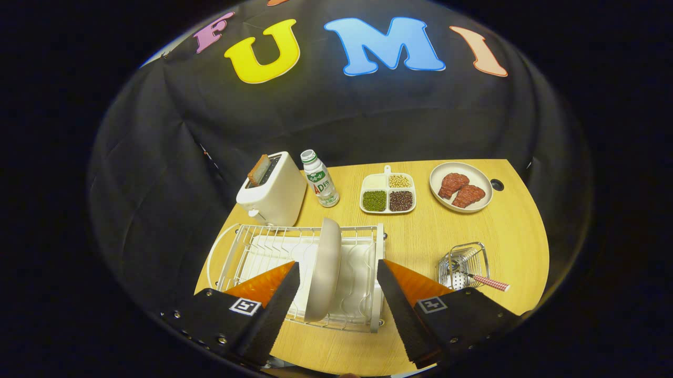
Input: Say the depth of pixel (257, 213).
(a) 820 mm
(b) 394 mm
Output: (b)
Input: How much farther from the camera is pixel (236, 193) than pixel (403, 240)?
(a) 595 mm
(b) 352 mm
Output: (a)
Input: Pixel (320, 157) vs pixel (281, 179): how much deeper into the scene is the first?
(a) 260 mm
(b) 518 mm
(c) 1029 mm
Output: (a)
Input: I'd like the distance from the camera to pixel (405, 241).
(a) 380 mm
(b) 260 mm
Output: (a)
